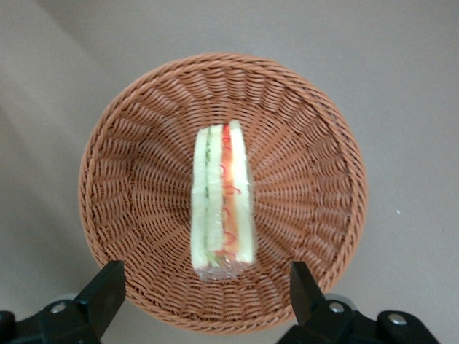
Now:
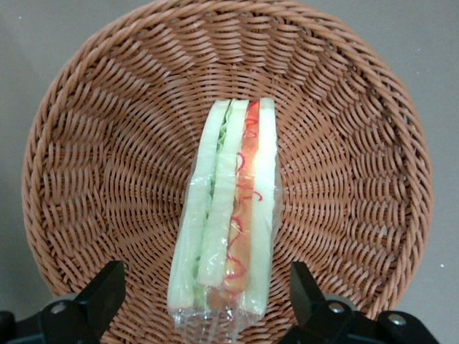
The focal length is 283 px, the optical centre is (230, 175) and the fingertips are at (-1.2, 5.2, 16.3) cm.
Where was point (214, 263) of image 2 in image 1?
[215, 237]
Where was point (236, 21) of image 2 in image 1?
[201, 74]
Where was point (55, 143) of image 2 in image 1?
[96, 184]
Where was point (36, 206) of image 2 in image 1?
[93, 230]
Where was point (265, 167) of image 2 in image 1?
[240, 171]
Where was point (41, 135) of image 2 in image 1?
[86, 180]
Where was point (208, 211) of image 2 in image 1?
[206, 207]
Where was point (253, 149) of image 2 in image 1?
[230, 160]
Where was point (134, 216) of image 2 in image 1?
[160, 224]
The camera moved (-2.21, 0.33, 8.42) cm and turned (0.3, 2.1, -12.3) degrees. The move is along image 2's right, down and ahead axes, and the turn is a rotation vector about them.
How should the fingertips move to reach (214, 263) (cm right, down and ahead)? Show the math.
In image 1: (215, 237)
Lens distortion: small
Without the rotation = (215, 237) rotated by (-0.3, -2.1, 12.3) degrees = (192, 233)
Shift in y = 233 − 263 = -30 px
Pixels from centre = 233 − 175 = 58 px
Depth = (focal length × move down − pixels from centre × move ahead) ÷ shift = (283 × 0.33 − 58 × 8.42) ÷ (-30) = (93.39 − 488.36) ÷ (-30) = -394.97 ÷ (-30) = 13.2 cm
Right of the camera = (x − centre x) × depth ÷ focal length = (214 − 230) × 13.2 ÷ 283 = -0.7 cm
Down from the camera = (y − centre y) × depth ÷ focal length = (263 − 175) × 13.2 ÷ 283 = 4.1 cm
Offset = (right, down, depth) − fingertips = (-0.7, 4.1, 13.2) − (-1.2, 5.2, 16.3) = (0.5, -1.1, -3.1) cm
Between the fingers? maybe
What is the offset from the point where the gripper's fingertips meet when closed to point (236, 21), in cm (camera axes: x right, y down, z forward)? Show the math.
In image 1: (201, 74)
Lens distortion: small
Without the rotation = (201, 74) rotated by (-0.3, -2.1, 12.3) degrees = (213, 70)
Shift in y = 70 − 21 = 49 px
Pixels from centre = 70 − 175 = -105 px
Depth = (focal length × move down − pixels from centre × move ahead) ÷ shift = (283 × 0.33 − (-105) × 8.42) ÷ 49 = (93.39 − (-884.1)) ÷ 49 = 977.49 ÷ 49 = 19.9 cm
Right of the camera = (x − centre x) × depth ÷ focal length = (236 − 230) × 19.9 ÷ 283 = 0.4 cm
Down from the camera = (y − centre y) × depth ÷ focal length = (21 − 175) × 19.9 ÷ 283 = -10.8 cm
Offset = (right, down, depth) − fingertips = (0.4, -10.8, 19.9) − (-1.2, 5.2, 16.3) = (1.6, -16.0, 3.6) cm
Between the fingers? no
